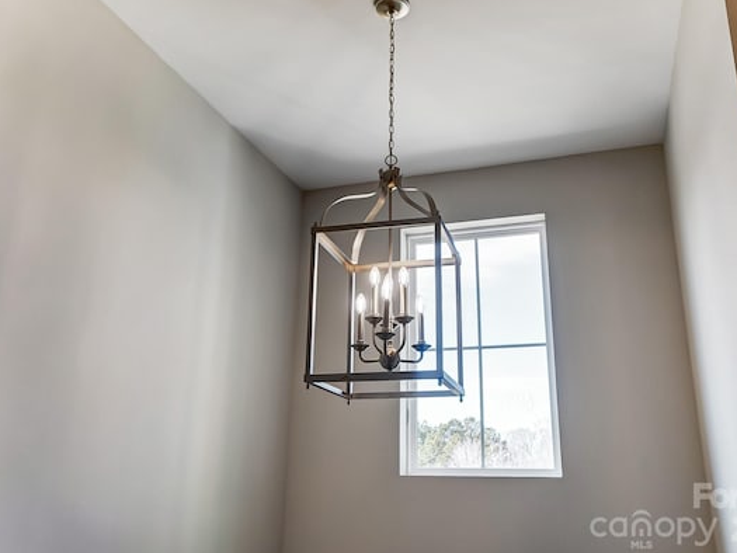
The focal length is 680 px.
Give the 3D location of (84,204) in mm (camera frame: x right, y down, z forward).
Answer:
(-927, -237, 2242)

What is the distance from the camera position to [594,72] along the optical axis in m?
2.72

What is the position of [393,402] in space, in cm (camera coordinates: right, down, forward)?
(13, 62, 335)

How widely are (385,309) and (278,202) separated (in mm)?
1887

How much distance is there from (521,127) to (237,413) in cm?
185

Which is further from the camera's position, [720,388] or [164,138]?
[164,138]

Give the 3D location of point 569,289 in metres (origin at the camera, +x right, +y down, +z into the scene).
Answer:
(0.97, 0.06, 3.23)

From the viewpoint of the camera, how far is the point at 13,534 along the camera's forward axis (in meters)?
1.89

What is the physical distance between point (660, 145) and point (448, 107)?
1.11 meters

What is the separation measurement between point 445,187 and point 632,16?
1407 mm

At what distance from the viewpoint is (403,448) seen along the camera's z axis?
330 centimetres

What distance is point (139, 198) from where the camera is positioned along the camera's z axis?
2516 mm

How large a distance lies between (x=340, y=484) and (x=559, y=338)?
1.28m

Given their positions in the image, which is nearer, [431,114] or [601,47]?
[601,47]

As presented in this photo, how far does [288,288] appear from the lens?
3.62 meters

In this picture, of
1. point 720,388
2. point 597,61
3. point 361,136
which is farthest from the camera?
point 361,136

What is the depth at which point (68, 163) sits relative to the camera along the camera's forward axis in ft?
7.17

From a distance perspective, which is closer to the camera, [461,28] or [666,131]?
[461,28]

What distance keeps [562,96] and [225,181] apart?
154 cm

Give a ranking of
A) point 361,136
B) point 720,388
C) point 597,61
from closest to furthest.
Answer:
1. point 720,388
2. point 597,61
3. point 361,136

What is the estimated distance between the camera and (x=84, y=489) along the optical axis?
2.16 metres

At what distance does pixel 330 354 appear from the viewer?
11.6ft

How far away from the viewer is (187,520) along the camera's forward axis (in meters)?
2.66
